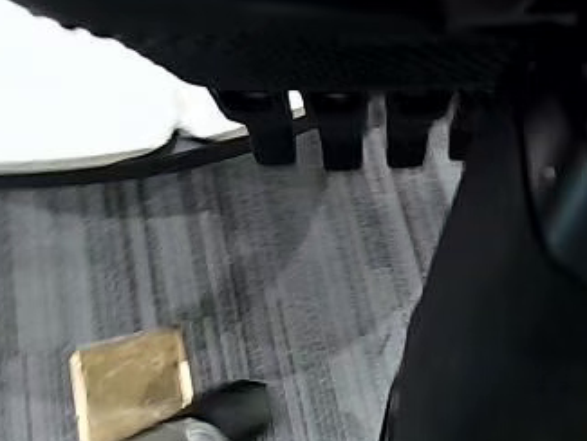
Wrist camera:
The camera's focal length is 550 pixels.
Prompt: camera to the spot at [306, 26] distance pls
I need it in mm.
Response: Estimated at 62mm.

Prompt: Quick one: the spot at [553, 322] or the spot at [371, 226], which is farther out from the camera?
Response: The spot at [371, 226] is further.

Prompt: The spot at [147, 131] vs the spot at [295, 205]: is the first one nearer the camera? Answer yes or no.
Response: Yes

